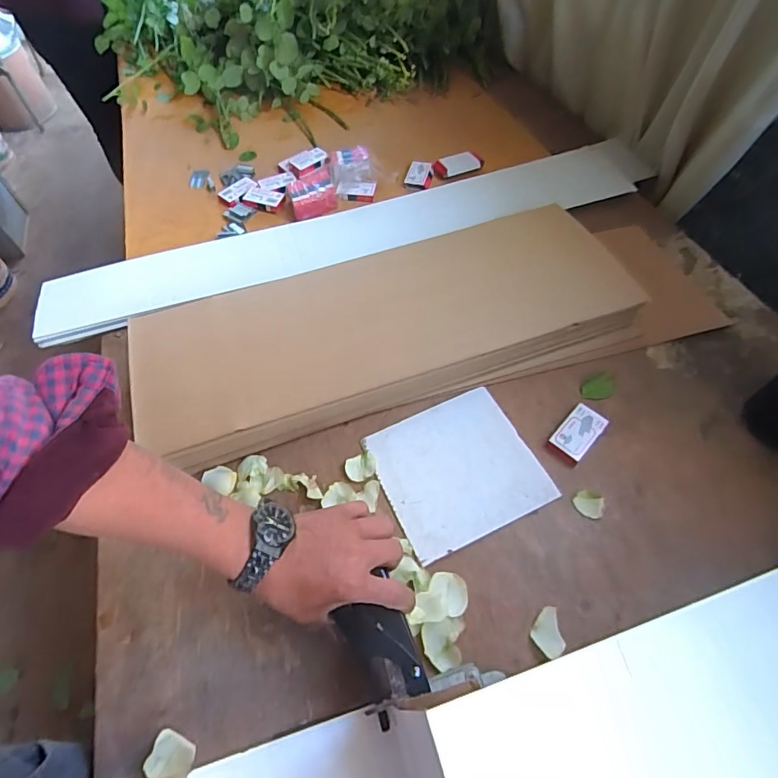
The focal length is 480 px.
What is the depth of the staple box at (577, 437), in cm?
56.1
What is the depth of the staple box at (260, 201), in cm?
86.3
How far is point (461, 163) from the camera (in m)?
0.872
